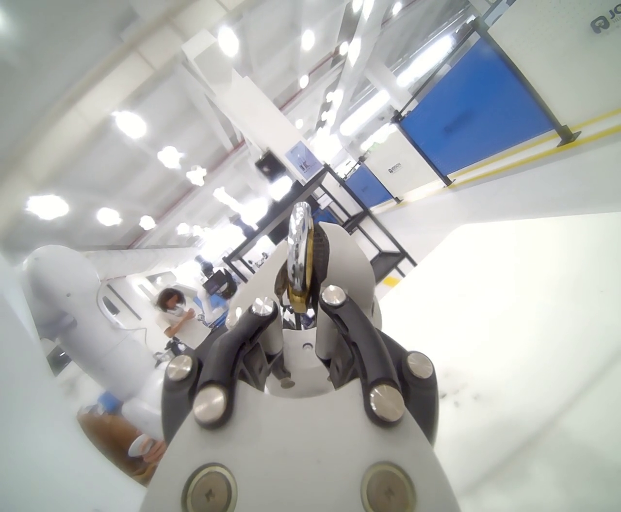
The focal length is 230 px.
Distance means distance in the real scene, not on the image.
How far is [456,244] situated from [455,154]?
8.157ft

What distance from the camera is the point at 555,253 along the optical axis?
1.134 feet

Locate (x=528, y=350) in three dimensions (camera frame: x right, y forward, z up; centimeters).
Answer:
(28.0, 27.2, -13.8)

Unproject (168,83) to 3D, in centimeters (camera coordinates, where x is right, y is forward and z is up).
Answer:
(-178.9, 293.2, 206.0)

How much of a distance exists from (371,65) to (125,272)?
6.52m

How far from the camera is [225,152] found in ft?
15.96

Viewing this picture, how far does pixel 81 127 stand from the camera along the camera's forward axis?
2367 millimetres

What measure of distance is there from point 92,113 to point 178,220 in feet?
10.36

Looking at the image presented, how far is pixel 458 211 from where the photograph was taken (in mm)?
2194

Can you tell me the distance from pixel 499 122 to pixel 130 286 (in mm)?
6840

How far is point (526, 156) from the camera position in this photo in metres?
1.84

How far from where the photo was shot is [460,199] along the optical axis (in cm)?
232.8

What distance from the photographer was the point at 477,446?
232 millimetres

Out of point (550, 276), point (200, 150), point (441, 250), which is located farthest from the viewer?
point (200, 150)

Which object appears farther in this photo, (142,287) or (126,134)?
(142,287)

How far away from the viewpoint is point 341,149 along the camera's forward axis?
18.190ft

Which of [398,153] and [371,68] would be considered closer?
[398,153]
